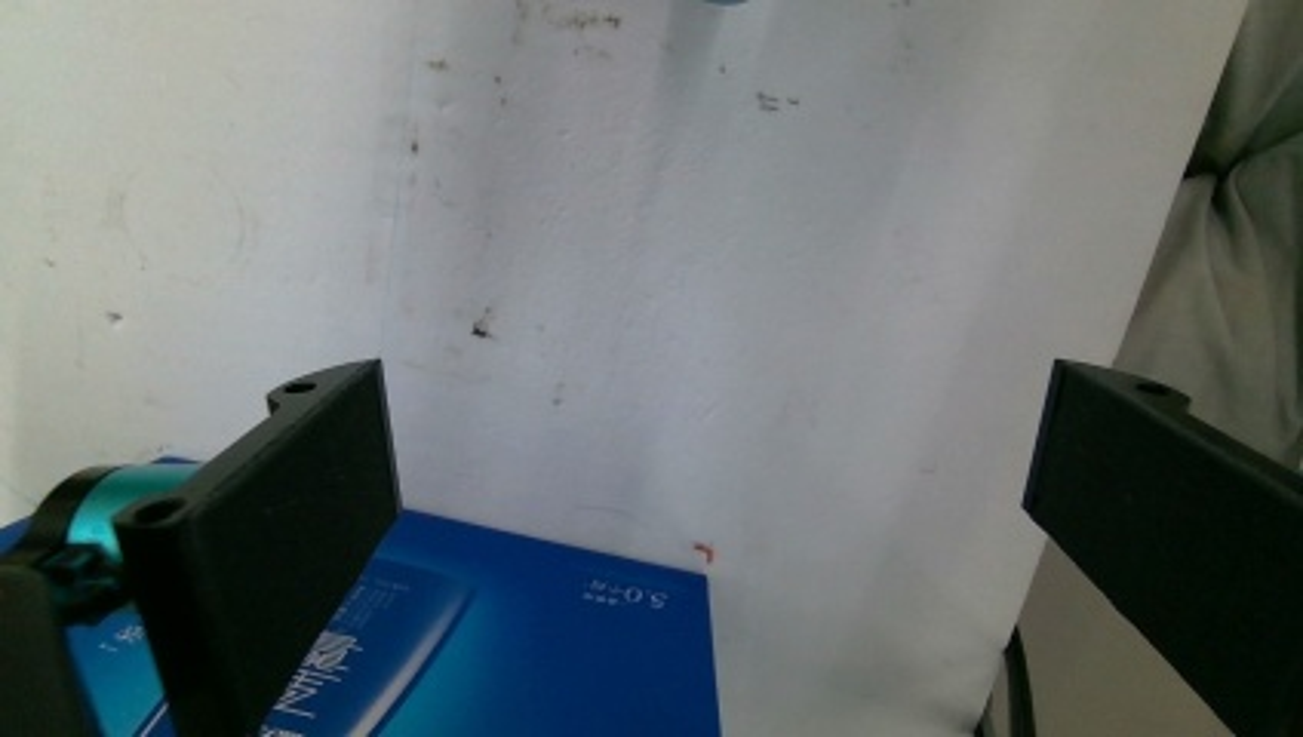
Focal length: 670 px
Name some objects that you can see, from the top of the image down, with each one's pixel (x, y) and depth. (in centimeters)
- gray fabric: [1215, 320], 37.5 cm
- blue box: [453, 627], 22.4 cm

